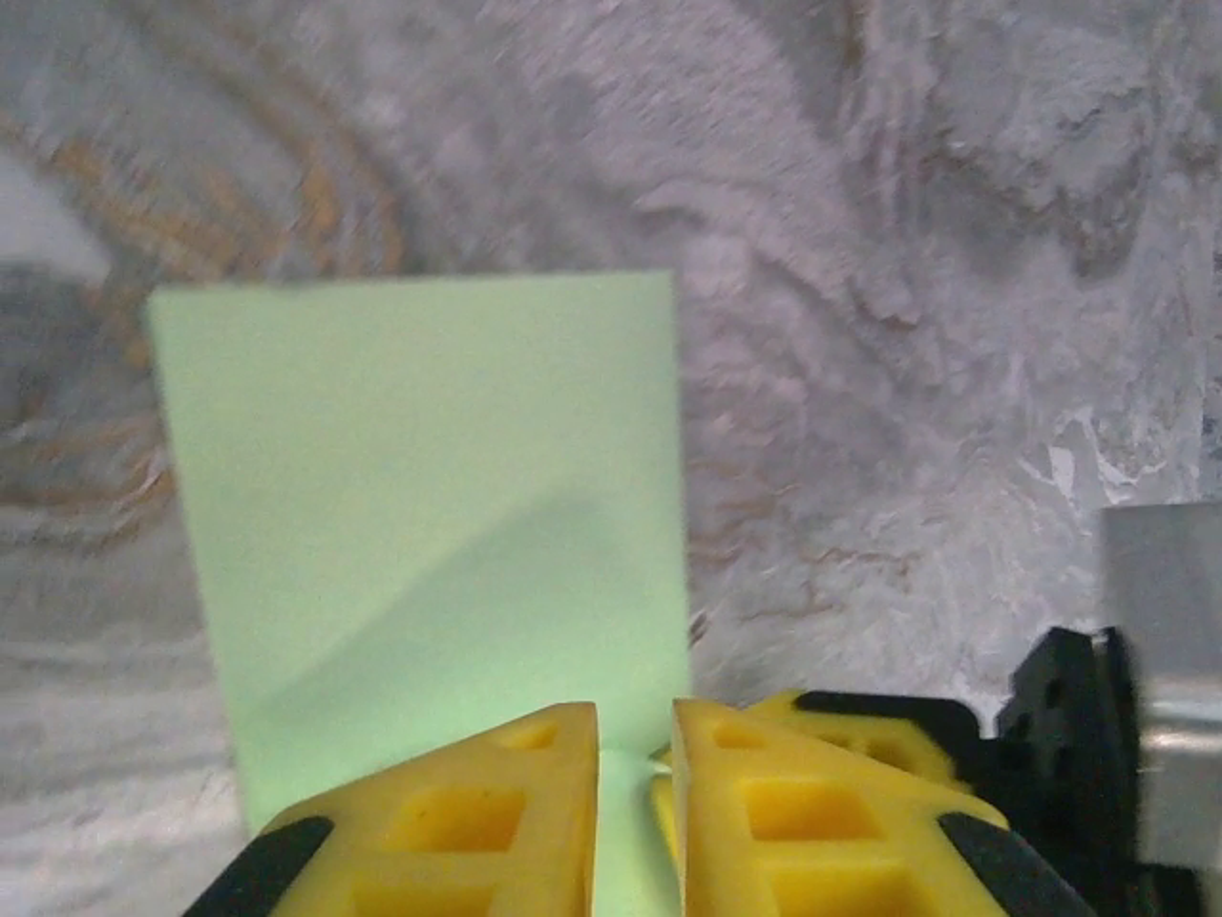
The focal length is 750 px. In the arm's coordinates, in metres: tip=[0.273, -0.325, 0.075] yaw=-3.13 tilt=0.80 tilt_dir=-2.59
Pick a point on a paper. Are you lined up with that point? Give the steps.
Paper: pixel (430, 476)
Where the gripper would land if lowered straight down: (418, 635)
Gap right in the picture ≈ 0.002 m
Gap up in the picture ≈ 0.029 m
Picture right, in the arm's axes = (cos(yaw), sin(yaw)) = (cos(-3.13), sin(-3.13)) = (-1.000, -0.012)
Picture up, in the arm's axes = (-sin(yaw), cos(yaw)) = (0.012, -1.000)
Move = gap right × picture right + gap up × picture up = 0.002 × (-1.000, -0.012) + 0.029 × (0.012, -1.000) = (-0.002, -0.029) m
Target = tip + move = (0.273, -0.325) + (-0.002, -0.029) = (0.271, -0.354) m
Length of the move = √((-0.002)² + (-0.029)²) = 0.029 m
Lined up (within 0.02 m)? 0.029 ≥ 0.02, so no
